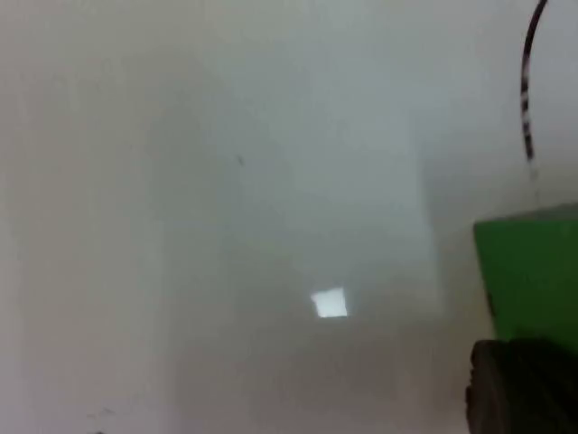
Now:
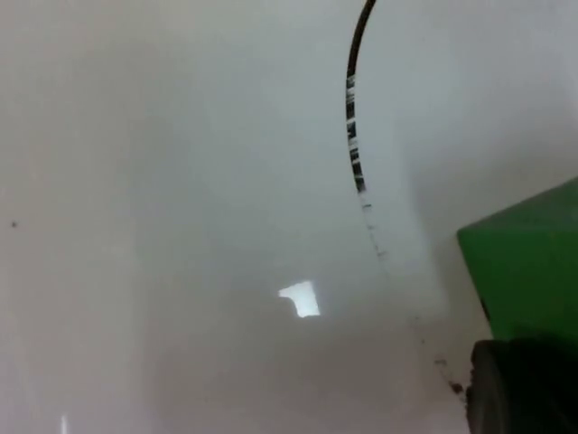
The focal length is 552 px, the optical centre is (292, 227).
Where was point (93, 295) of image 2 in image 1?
[276, 235]
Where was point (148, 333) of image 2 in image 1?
[319, 274]
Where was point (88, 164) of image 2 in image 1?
[278, 119]
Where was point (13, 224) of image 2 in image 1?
[214, 167]
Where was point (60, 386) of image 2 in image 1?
[243, 313]
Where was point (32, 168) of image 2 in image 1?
[233, 119]
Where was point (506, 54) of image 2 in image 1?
out of view
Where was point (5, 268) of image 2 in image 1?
[206, 204]
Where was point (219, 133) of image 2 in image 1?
[391, 100]
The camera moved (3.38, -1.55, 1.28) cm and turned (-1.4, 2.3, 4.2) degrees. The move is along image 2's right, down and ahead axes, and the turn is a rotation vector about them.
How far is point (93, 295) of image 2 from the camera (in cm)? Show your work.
Same point in image 1: (276, 235)
Lens distortion: small
Without the rotation = (276, 235) rotated by (1.4, -2.3, -4.2) degrees = (254, 223)
Shift in x = 254 - 93 = 161 px
Pixels from centre = 254 - 292 = -38 px
Depth = (focal length × move right - pixels from centre × move ahead) / shift = (552 × 3.38 - (-38) × 1.28) / 161 = (1865.76 - (-48.64)) / 161 = 1914.4 / 161 = 11.9 cm
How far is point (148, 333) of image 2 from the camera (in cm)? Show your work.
Same point in image 1: (319, 274)
Lens distortion: small
Without the rotation = (319, 274) rotated by (1.4, -2.3, -4.2) degrees = (300, 259)
Shift in x = 300 - 148 = 152 px
Pixels from centre = 300 - 292 = 8 px
Depth = (focal length × move right - pixels from centre × move ahead) / shift = (552 × 3.38 - 8 × 1.28) / 152 = (1865.76 - 10.24) / 152 = 1855.52 / 152 = 12.2 cm
